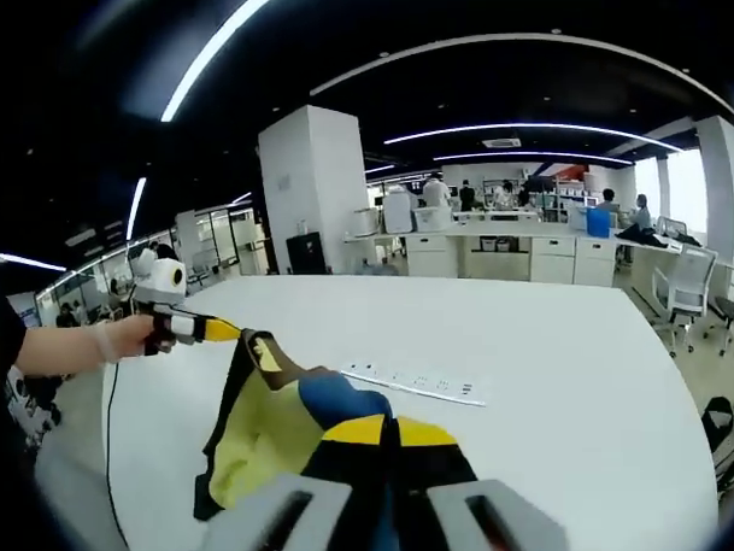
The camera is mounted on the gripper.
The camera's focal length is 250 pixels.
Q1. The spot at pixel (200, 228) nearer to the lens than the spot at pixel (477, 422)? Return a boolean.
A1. False

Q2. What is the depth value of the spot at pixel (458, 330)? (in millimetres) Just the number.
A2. 544

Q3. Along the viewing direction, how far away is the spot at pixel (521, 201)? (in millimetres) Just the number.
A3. 4570

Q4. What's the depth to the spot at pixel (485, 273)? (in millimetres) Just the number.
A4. 3600

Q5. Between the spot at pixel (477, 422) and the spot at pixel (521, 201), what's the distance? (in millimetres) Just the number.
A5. 5608

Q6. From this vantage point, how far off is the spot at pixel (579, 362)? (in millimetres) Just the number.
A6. 331

